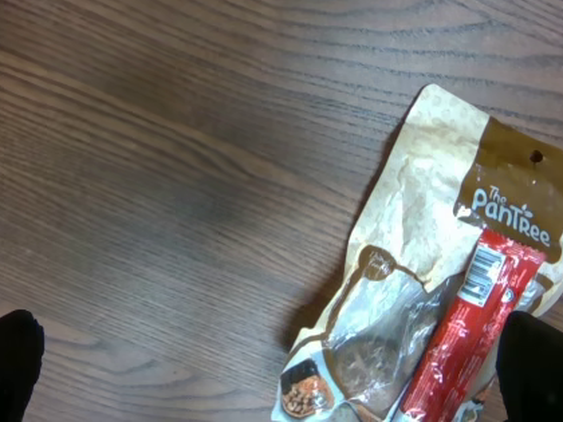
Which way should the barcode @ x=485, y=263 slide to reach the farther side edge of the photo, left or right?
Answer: Left.
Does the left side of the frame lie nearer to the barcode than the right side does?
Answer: No.
